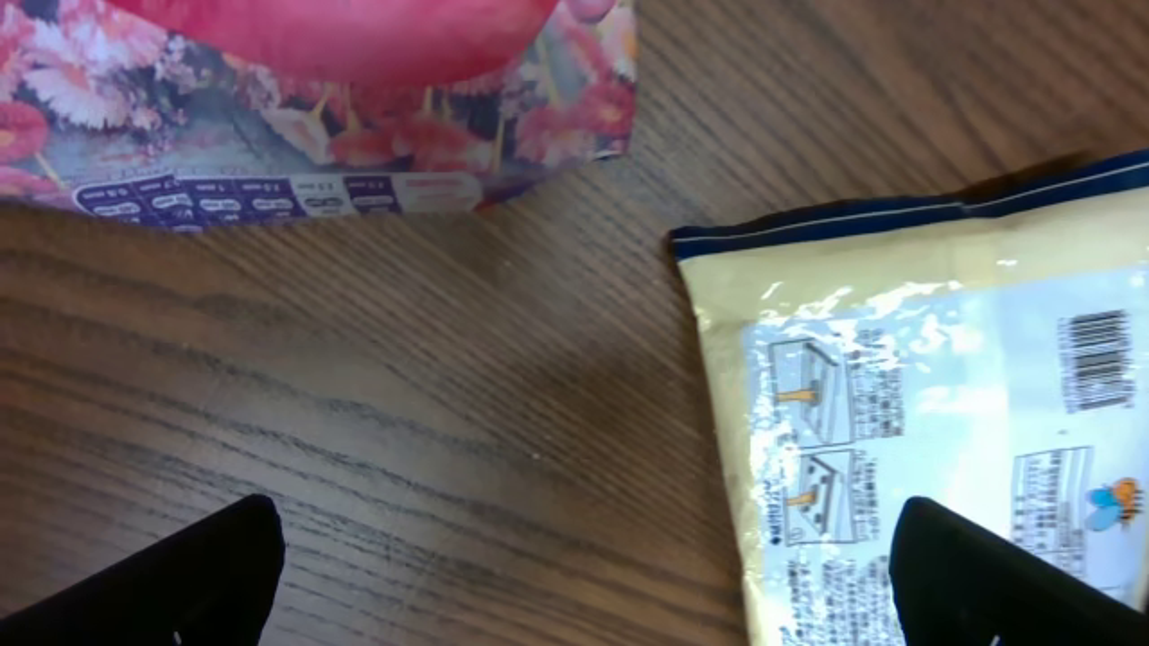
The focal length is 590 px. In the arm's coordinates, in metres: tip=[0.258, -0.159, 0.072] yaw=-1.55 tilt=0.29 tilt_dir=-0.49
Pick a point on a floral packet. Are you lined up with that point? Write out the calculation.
Floral packet: pixel (342, 90)
Where the gripper would land: (533, 381)
Offset right in the image: about -0.038 m
Offset up in the image: about 0.071 m
Image right, in the arm's axes = (cos(yaw), sin(yaw)) = (cos(-1.55), sin(-1.55)) = (0.021, -1.000)
Image up, in the arm's axes = (-sin(yaw), cos(yaw)) = (1.000, 0.021)
Move = offset right * image right + offset up * image up = -0.038 * (0.021, -1.000) + 0.071 * (1.000, 0.021) = (0.070, 0.039) m
Target = tip + move = (0.258, -0.159) + (0.070, 0.039) = (0.328, -0.120) m
Distance to move = sqrt(0.070^2 + 0.039^2) = 0.080 m
Lined up (within 0.02 m)? 0.080 >= 0.02, so no
